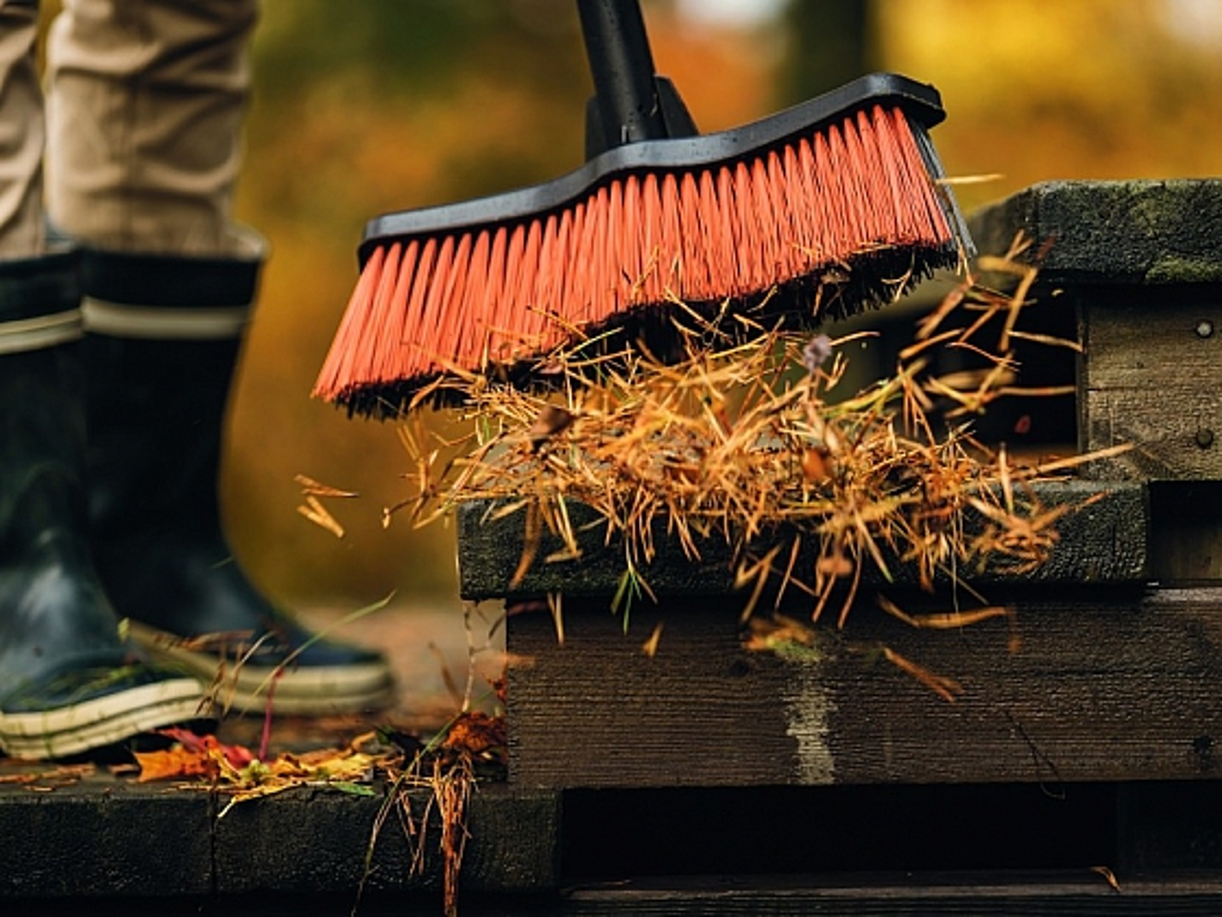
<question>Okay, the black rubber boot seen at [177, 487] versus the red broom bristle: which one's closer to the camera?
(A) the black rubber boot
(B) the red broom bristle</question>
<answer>(B) the red broom bristle</answer>
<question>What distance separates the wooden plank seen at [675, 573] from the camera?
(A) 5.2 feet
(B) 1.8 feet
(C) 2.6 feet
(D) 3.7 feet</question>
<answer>(D) 3.7 feet</answer>
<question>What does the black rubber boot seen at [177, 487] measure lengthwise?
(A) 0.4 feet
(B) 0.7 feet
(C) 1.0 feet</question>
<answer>(C) 1.0 feet</answer>
